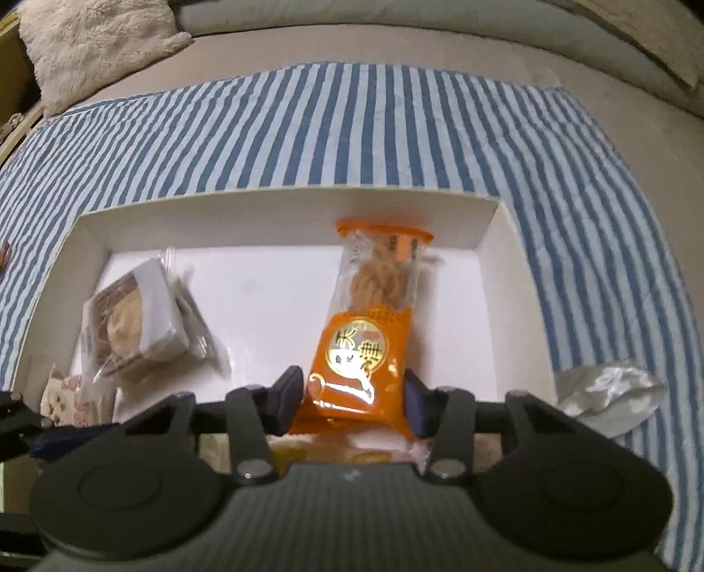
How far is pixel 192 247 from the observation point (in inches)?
8.65

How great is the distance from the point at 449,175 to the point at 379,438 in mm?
215

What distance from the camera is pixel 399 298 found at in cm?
15.1

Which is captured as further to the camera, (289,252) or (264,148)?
(264,148)

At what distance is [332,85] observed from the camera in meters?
0.329

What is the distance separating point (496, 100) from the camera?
1.065 ft

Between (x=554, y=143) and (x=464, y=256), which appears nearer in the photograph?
(x=464, y=256)

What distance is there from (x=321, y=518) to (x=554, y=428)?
0.203ft

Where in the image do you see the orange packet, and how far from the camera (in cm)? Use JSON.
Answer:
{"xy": [352, 361], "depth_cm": 12.6}

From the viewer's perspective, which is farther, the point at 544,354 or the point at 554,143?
the point at 554,143

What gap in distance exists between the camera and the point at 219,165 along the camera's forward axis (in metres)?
0.270

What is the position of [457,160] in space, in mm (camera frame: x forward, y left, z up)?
(264, -94, 122)

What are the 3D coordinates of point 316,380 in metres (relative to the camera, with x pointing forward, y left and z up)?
(0.126, 0.014, -0.033)

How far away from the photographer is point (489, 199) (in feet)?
0.594

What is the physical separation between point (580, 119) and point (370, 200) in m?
0.353

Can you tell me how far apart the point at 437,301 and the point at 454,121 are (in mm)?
221

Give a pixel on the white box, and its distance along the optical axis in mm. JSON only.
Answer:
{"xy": [486, 225], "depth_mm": 197}

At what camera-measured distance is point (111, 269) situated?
217mm

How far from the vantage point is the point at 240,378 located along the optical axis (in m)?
0.178
